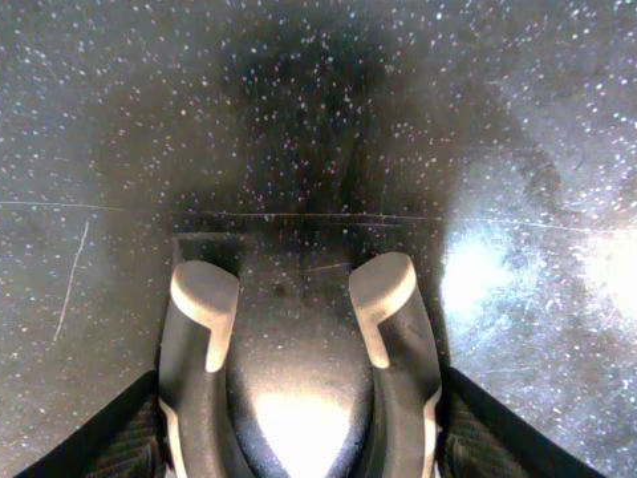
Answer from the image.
From where the picture was taken, pixel x=372, y=421 is about 9.9 cm away.
The camera depth at pixel x=328, y=191 is 8.2 cm.
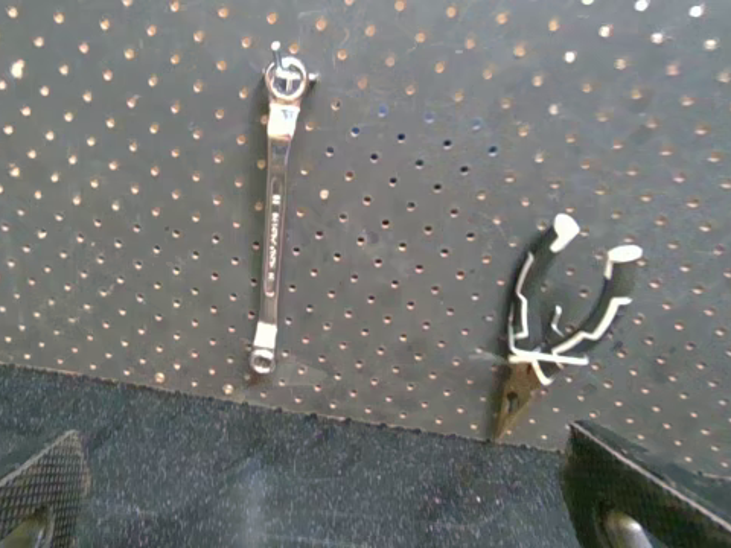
From where the picture was taken, pixel x=446, y=428 is about 37.3 cm away.
The camera depth at pixel x=47, y=216 is 30.0 cm.
